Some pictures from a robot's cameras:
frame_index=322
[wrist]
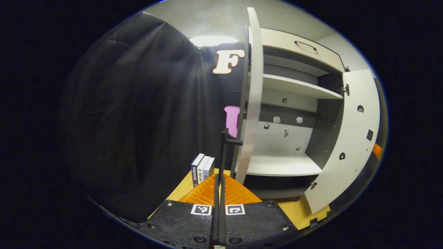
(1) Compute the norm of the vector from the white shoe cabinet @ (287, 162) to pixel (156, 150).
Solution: 0.895 m
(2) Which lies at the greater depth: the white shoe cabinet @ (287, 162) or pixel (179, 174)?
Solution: pixel (179, 174)
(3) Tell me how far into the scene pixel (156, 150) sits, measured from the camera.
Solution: 0.729 m
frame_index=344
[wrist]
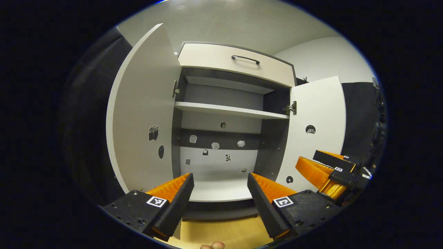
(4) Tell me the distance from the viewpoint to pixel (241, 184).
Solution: 0.564 m
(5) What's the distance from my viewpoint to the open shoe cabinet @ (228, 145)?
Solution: 0.649 m
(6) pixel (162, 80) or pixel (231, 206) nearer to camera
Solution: pixel (162, 80)
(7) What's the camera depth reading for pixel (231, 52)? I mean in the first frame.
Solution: 0.766 m
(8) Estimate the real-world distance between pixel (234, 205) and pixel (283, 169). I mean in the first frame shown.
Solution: 0.515 m
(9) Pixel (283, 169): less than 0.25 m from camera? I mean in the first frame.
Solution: no
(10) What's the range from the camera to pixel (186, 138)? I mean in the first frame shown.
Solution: 0.900 m
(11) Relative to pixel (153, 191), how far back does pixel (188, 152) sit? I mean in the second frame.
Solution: 0.533 m
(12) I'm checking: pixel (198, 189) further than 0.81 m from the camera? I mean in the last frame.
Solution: no
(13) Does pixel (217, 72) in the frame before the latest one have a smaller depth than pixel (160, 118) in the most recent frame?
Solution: no
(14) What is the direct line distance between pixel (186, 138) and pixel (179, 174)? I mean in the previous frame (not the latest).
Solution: 0.437 m
